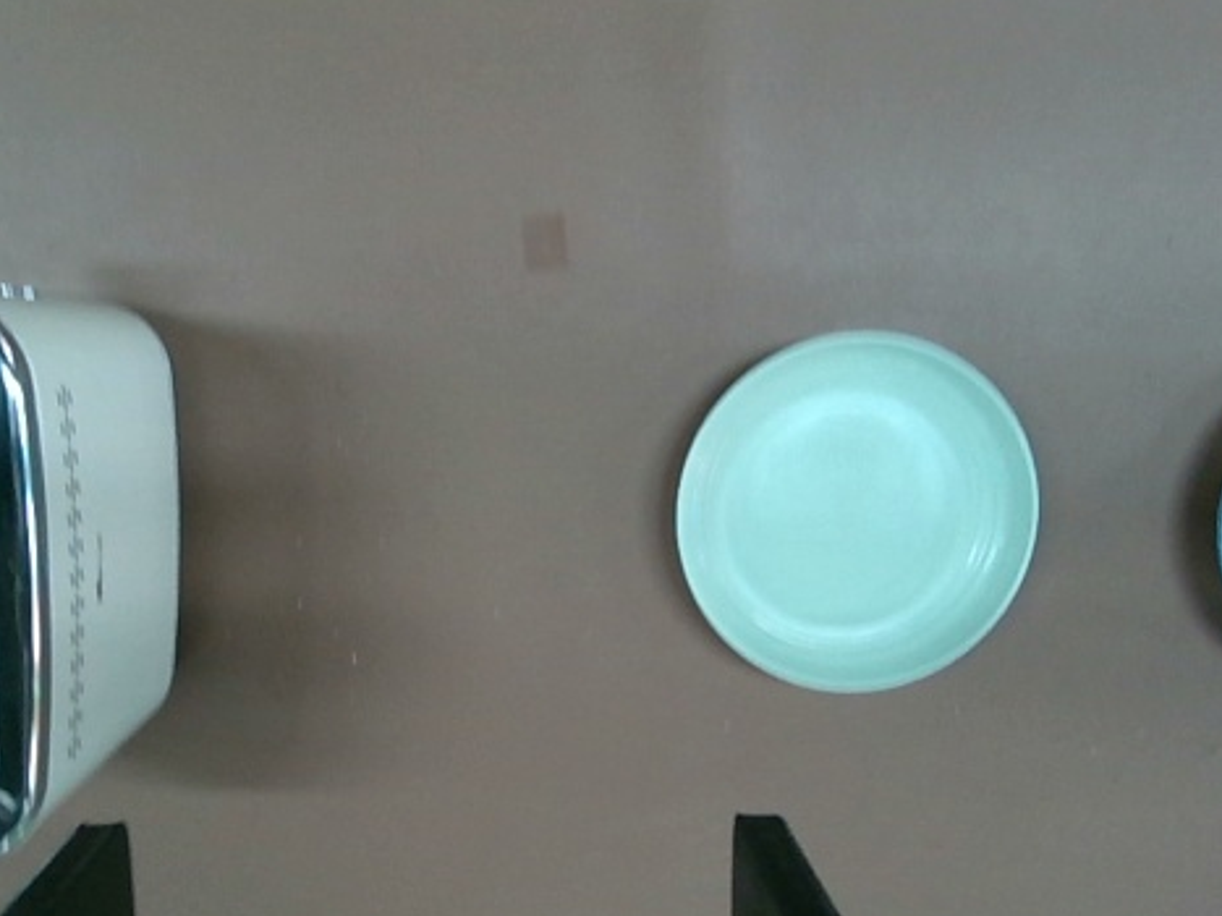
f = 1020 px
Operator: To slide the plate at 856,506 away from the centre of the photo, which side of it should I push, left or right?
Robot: left
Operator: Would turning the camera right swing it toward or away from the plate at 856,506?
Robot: toward
